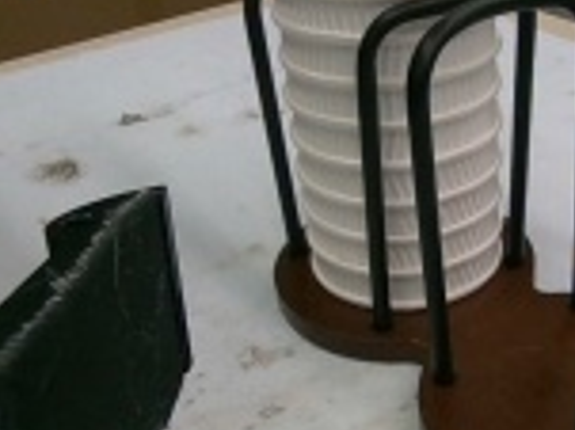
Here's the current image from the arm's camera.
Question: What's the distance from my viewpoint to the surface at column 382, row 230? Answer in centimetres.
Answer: 28 centimetres

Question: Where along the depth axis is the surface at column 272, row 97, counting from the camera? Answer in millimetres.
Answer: 319 millimetres

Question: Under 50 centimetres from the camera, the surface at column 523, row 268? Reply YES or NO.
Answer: YES

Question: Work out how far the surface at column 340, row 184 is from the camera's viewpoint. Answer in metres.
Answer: 0.29 metres

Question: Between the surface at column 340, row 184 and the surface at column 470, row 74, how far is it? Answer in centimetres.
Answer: 6 centimetres

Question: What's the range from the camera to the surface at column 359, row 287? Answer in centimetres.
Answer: 31 centimetres

